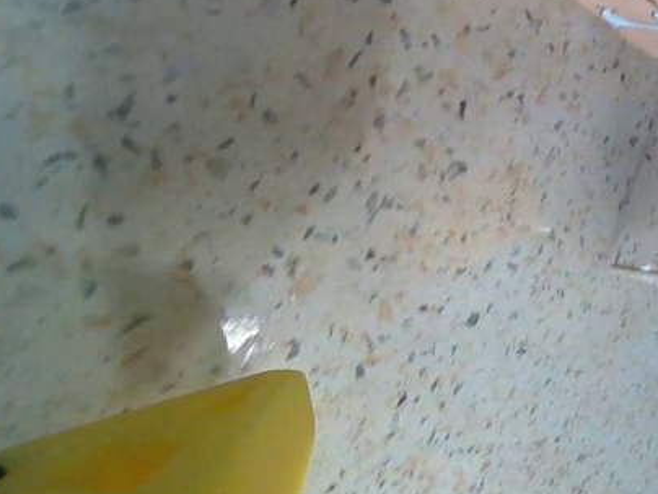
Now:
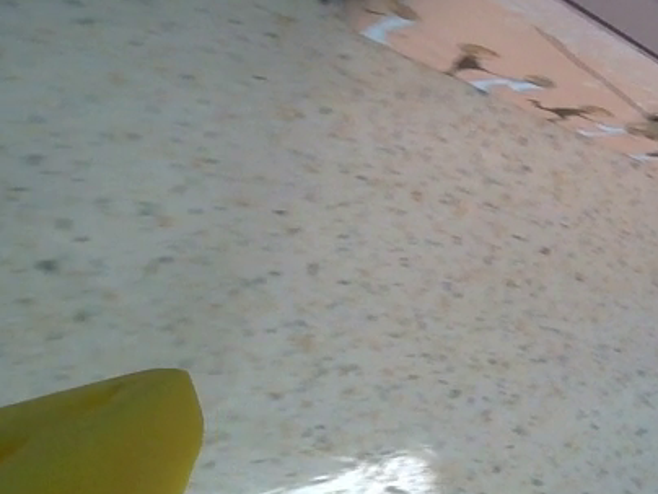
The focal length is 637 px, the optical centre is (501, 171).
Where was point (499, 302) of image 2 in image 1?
[375, 442]
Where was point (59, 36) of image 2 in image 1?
out of view
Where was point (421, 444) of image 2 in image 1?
out of view
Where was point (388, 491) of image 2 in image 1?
out of view
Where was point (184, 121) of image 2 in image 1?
out of view
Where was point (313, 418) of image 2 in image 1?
out of view
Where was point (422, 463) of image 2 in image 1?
out of view
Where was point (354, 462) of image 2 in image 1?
out of view
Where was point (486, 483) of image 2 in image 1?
out of view
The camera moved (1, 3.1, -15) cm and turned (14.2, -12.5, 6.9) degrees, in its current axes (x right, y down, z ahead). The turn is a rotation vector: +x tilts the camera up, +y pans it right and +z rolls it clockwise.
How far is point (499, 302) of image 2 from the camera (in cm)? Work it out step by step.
Same point in image 1: (375, 442)
Lens distortion: small
Without the rotation = (375, 442) rotated by (-14.2, 12.5, -6.9) degrees = (556, 656)
Parallax in y = 656 − 302 = 354 px
Pixels from centre = 656 − 171 = 485 px
Depth = (focal length × move down − pixels from centre × move ahead) / parallax = (637 × 3.1 − 485 × (-15)) / 354 = (1974.7 − (-7275)) / 354 = 9249.7 / 354 = 26.1 cm
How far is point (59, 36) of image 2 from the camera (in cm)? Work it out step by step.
Same point in image 1: out of view, so can't triangulate
Depth by eye ≈ 17.1 cm
